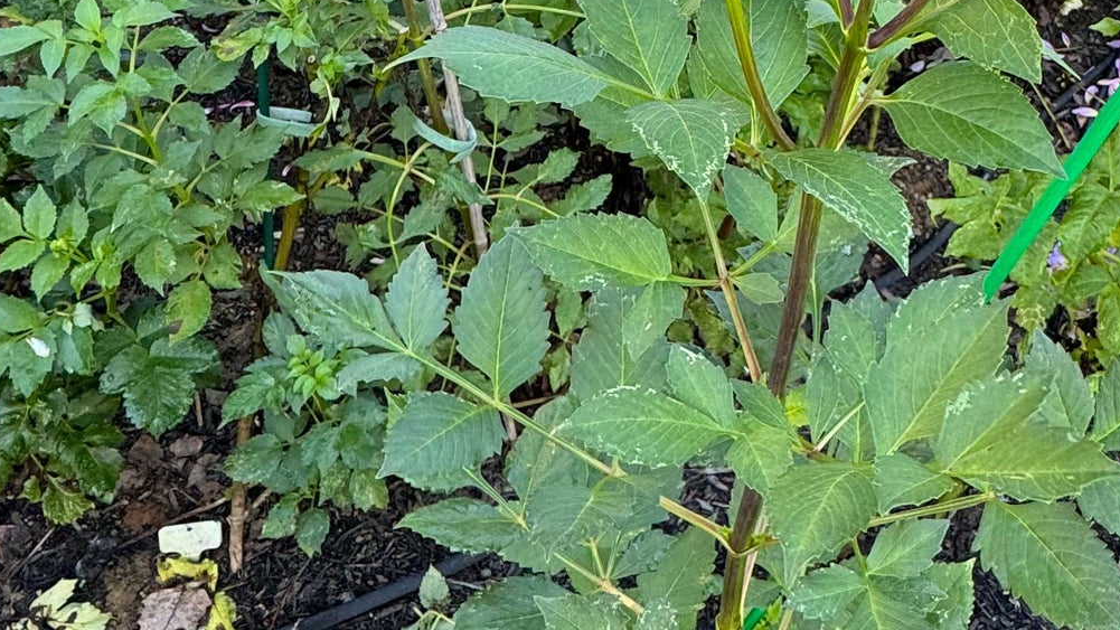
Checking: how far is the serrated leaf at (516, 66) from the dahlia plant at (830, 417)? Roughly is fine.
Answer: approx. 213 mm
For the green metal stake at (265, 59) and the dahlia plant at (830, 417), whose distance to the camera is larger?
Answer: the green metal stake
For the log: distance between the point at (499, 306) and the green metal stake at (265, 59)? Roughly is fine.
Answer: approx. 544 mm
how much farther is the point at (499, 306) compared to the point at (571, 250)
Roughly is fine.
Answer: approx. 137 mm
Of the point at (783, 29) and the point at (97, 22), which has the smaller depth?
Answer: the point at (783, 29)
